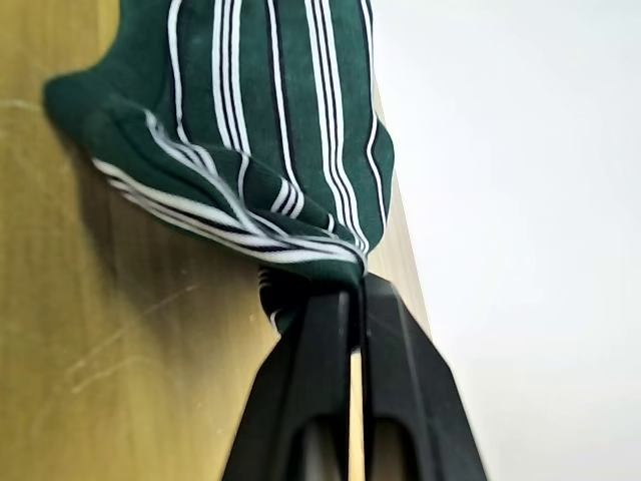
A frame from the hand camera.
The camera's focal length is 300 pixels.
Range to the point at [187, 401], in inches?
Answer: 4.4 in
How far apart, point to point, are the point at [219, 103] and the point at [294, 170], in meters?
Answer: 0.048 m
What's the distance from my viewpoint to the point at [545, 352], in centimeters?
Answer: 58.4 cm
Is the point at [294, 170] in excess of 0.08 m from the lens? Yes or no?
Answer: yes
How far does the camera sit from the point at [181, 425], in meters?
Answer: 0.110 m
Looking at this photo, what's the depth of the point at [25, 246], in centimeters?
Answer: 7.8 cm
